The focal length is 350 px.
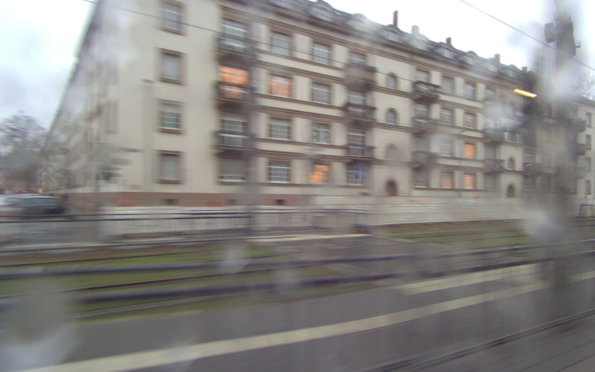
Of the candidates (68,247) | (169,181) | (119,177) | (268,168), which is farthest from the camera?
(268,168)

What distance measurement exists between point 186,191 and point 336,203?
1068 centimetres

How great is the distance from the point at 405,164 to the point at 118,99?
24009mm

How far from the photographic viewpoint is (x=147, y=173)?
2275 centimetres

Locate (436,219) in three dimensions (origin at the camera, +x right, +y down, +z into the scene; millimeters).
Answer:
(7889, 1837, 19483)

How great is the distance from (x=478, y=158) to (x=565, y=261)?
38408mm

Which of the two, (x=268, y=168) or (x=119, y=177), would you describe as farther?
(x=268, y=168)

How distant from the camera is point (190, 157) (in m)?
24.1

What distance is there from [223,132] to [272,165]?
434cm

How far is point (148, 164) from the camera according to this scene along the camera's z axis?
22865 mm

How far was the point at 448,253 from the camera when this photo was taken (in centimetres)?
287

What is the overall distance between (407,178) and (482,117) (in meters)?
13.2

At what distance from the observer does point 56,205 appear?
25482 millimetres

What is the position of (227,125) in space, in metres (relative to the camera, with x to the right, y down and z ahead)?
(-4.94, -4.13, 25.53)

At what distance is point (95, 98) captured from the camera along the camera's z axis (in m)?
29.0

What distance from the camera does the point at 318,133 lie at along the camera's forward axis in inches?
545

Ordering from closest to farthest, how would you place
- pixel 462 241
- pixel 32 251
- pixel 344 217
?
pixel 32 251, pixel 462 241, pixel 344 217

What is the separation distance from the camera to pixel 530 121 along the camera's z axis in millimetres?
6201

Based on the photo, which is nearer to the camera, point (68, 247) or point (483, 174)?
point (68, 247)

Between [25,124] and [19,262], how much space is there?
49.6m

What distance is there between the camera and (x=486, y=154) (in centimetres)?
3894

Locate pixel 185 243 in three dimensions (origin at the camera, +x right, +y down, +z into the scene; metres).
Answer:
(-3.26, 1.63, 10.51)

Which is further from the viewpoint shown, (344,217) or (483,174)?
(483,174)
